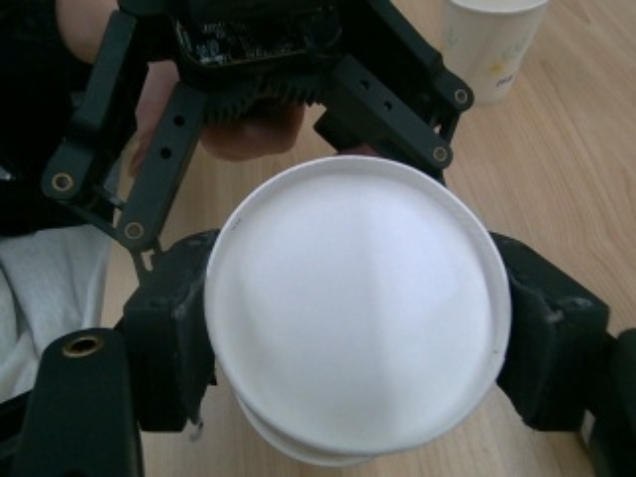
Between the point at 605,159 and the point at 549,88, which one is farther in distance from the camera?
the point at 549,88

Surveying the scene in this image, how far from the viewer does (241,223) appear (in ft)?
0.270

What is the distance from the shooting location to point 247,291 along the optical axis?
0.080 meters

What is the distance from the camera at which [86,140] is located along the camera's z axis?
11.7cm

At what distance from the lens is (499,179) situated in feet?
0.949

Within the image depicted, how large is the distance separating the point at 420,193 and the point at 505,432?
178mm

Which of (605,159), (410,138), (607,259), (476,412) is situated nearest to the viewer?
(410,138)

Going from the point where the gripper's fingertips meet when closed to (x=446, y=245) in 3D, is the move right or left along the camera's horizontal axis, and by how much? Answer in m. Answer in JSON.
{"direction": "right", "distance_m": 0.018}

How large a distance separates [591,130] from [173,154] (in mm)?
297

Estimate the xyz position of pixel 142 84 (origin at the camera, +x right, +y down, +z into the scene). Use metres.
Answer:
(-0.055, -0.048, 0.133)

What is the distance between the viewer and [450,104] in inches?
5.72

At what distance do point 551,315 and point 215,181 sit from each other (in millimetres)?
276

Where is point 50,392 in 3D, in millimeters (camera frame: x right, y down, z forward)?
(-36, 21, 58)

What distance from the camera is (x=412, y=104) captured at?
0.152 metres

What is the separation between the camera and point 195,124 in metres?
0.126

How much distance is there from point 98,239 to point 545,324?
32.5cm

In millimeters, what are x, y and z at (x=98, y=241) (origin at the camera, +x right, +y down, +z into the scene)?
(-167, 2, 323)

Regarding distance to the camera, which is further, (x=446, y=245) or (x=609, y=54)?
(x=609, y=54)

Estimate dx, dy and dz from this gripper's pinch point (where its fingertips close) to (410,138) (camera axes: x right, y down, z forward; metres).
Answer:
(0.023, -0.039, 0.027)

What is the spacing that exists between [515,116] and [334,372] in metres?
0.301

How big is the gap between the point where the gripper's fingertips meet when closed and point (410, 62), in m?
0.074

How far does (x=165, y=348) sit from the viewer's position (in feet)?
0.226

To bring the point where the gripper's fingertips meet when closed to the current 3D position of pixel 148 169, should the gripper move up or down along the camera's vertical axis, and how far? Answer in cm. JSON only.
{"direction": "up", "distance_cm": 2.6}

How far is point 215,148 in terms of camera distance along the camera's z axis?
0.549 feet

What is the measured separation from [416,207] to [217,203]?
0.241 meters

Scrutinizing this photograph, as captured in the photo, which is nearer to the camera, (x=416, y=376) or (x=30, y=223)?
(x=416, y=376)

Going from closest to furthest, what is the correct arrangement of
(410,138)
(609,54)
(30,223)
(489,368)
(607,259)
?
(489,368)
(410,138)
(607,259)
(30,223)
(609,54)
